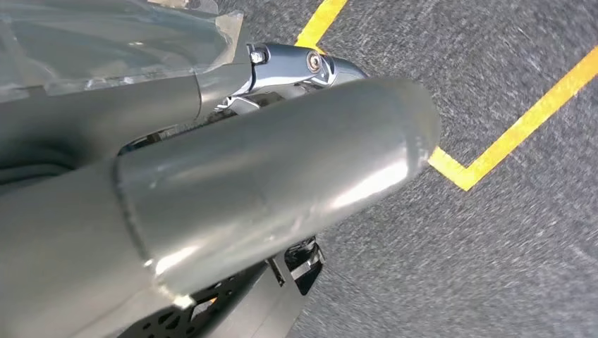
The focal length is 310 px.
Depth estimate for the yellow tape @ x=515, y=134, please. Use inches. 23.3 in
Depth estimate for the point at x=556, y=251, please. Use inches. 27.4 in
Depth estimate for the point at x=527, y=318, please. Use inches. 30.7 in
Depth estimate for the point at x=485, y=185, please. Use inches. 24.9 in
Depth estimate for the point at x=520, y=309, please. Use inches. 30.2 in
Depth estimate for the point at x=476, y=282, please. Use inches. 29.0 in
